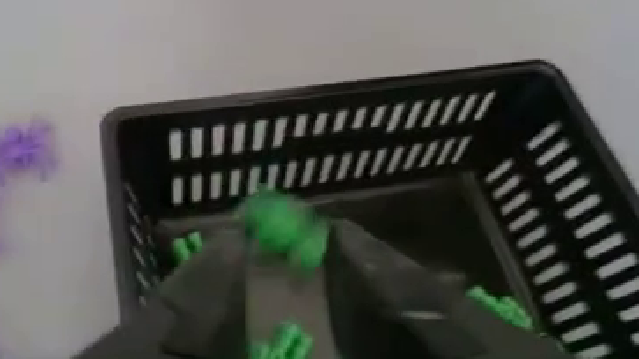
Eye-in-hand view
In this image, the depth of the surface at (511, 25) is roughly 12 inches.
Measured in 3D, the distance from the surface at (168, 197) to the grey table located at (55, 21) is 4 inches.
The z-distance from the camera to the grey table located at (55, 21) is 9 inches.
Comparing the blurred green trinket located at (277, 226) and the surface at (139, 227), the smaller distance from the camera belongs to the surface at (139, 227).
